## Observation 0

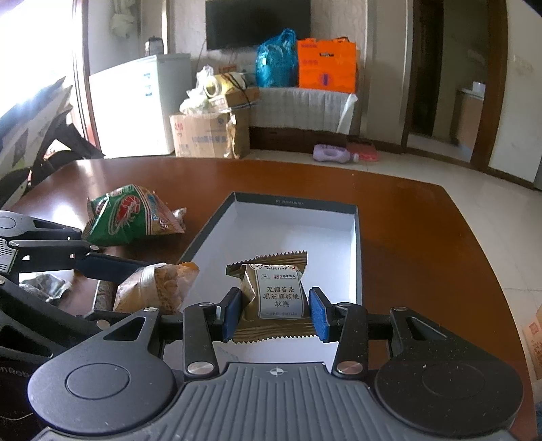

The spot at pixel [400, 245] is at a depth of 31.8 cm.
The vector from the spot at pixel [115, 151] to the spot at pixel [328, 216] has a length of 242.5 cm.
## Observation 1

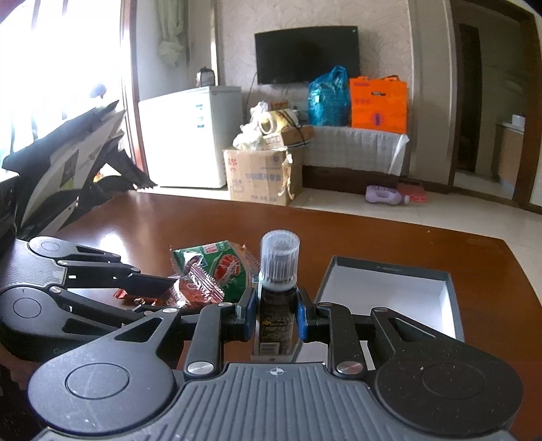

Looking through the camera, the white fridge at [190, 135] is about 192.5 cm away.
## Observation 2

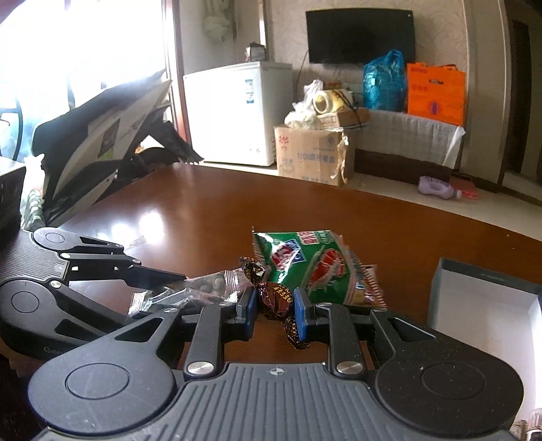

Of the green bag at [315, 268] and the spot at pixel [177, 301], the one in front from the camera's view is the spot at pixel [177, 301].
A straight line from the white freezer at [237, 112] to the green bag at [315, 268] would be 195.4 cm long.
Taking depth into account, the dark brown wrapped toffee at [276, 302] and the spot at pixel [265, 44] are 266.2 cm apart.
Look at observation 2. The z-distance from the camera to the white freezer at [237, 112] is 187.5 cm.
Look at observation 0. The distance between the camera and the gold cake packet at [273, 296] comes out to 13.5 cm.
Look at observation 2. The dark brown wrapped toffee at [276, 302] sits 13.7 cm from the camera.
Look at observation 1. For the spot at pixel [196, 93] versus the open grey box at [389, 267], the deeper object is the spot at pixel [196, 93].
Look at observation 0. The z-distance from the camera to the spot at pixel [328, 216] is 33.1 cm.
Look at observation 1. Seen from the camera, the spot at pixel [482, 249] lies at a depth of 39.2 cm.
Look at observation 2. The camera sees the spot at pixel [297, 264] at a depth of 22.7 cm.
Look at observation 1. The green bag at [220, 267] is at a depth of 29.6 cm.
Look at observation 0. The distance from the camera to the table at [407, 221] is 36.5 cm.
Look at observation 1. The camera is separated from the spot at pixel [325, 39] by 164.9 cm.
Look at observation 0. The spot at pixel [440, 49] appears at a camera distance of 217.9 cm.
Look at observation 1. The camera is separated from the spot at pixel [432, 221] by 147.9 cm.
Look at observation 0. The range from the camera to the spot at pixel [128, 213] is 28.2 cm.
